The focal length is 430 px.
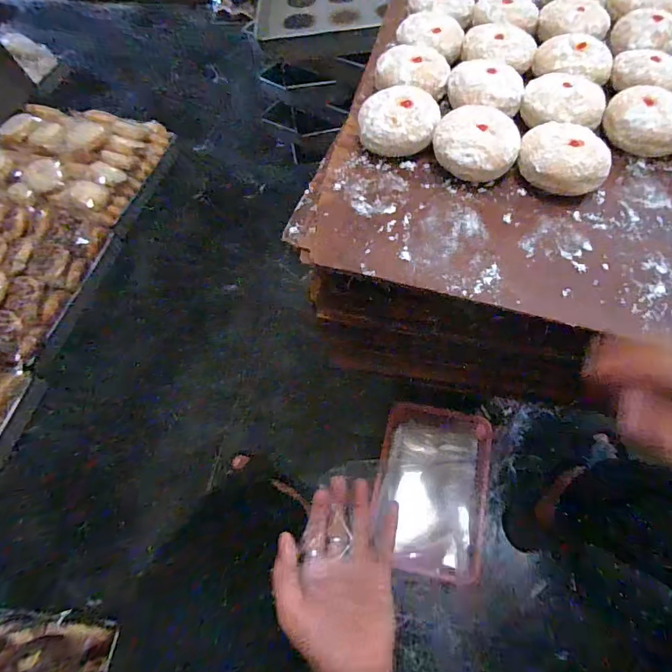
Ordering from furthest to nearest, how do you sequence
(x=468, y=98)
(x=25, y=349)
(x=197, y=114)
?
(x=197, y=114) > (x=25, y=349) > (x=468, y=98)

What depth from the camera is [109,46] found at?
1738 mm

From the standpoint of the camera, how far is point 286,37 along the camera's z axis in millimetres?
1103

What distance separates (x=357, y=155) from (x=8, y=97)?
1641 millimetres

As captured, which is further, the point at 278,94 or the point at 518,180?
the point at 278,94

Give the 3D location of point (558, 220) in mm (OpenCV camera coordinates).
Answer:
(221, -114, 392)

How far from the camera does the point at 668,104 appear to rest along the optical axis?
1.292 feet

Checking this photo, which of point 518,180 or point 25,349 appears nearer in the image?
point 518,180

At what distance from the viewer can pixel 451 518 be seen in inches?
32.23

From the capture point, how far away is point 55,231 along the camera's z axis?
1.16 meters

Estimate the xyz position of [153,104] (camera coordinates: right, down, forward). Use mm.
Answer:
(-772, -1009, 1869)

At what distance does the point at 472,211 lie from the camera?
40.6 centimetres

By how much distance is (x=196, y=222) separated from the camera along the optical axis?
1550 millimetres

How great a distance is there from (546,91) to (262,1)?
99.5cm

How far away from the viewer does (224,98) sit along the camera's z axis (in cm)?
182.3

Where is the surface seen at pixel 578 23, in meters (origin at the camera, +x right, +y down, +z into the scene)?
(0.308, -0.398, 0.471)

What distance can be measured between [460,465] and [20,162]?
136.7 centimetres

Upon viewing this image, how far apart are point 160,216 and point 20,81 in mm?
740

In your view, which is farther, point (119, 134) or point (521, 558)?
point (119, 134)

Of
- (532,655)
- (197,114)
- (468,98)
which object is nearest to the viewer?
(468,98)

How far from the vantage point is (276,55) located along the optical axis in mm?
1135

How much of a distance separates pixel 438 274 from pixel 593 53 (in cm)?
35.0

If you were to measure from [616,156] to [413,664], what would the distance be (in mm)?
800
